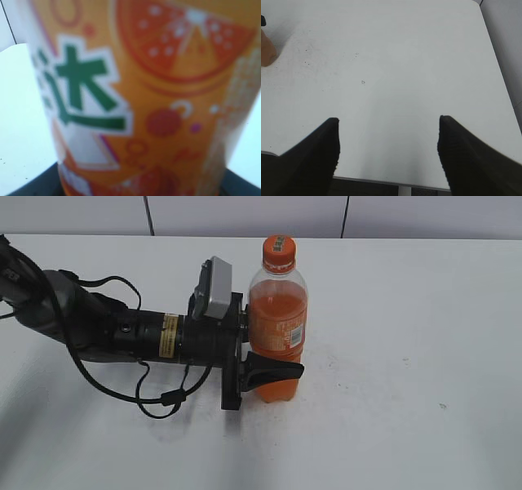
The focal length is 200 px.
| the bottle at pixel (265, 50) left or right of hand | Left. |
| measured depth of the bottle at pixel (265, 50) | 15 inches. |
